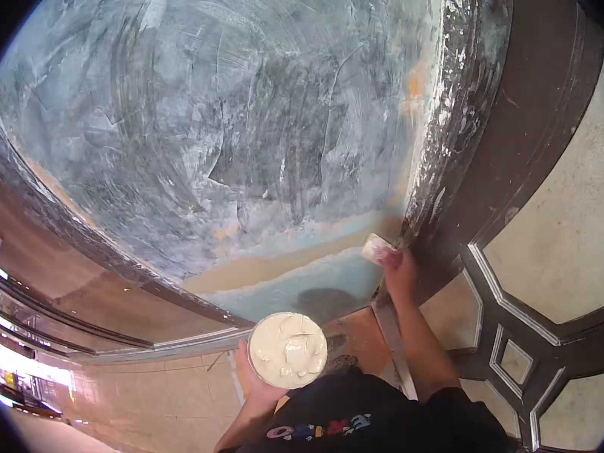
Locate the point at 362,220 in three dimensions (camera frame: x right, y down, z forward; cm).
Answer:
(13.0, -1.4, 48.6)

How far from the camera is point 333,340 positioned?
132.8 cm

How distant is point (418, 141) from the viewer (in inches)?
13.17

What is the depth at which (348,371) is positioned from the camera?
1175 mm

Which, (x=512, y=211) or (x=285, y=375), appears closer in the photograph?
(x=512, y=211)

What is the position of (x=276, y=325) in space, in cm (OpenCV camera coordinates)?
(-5.1, 19.2, 42.3)

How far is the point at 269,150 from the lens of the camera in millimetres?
286

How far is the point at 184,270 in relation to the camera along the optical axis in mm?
453

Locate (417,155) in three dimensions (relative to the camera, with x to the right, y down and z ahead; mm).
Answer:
(203, -128, 361)

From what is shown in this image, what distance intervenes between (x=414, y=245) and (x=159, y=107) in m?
0.591

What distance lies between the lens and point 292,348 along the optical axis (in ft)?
1.307

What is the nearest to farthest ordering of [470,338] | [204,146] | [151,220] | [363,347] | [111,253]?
[204,146], [151,220], [111,253], [470,338], [363,347]

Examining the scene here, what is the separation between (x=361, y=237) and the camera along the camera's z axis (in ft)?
1.828

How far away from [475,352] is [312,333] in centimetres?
47.0

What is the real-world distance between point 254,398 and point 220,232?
1.081 feet

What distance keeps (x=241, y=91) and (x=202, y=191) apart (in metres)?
0.153

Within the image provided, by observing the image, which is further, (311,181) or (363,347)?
(363,347)

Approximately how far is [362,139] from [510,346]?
52.6cm

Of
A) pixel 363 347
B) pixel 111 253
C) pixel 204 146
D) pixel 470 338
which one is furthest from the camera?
pixel 363 347

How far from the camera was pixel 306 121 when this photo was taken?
265 mm

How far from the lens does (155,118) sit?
19.6 cm

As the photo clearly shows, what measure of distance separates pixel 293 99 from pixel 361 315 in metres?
1.388

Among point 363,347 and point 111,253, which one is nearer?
point 111,253
